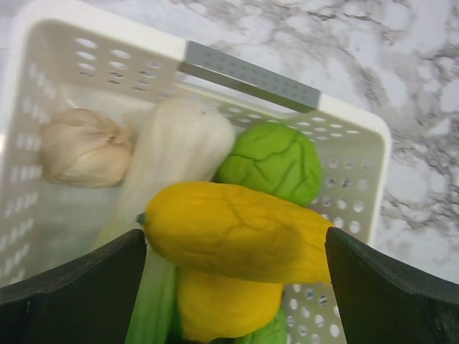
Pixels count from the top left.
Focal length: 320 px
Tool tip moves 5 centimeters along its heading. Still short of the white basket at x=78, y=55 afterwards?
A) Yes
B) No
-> A
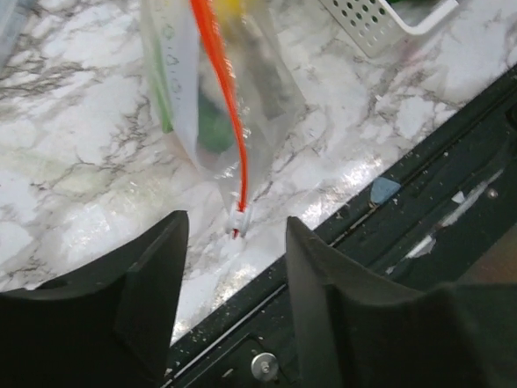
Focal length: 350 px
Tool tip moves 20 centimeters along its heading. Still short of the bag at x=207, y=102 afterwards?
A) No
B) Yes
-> A
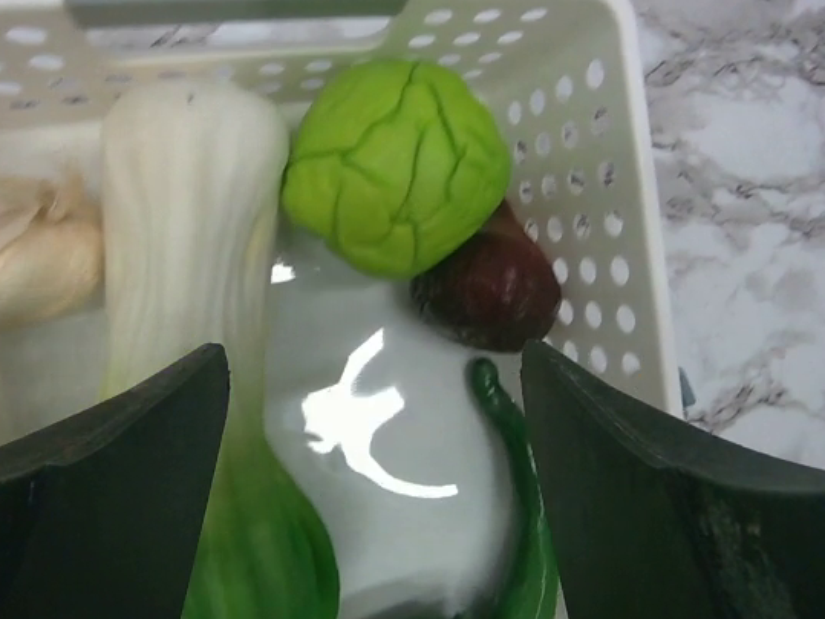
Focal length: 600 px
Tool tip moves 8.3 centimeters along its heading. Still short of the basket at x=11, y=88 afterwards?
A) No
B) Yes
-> A
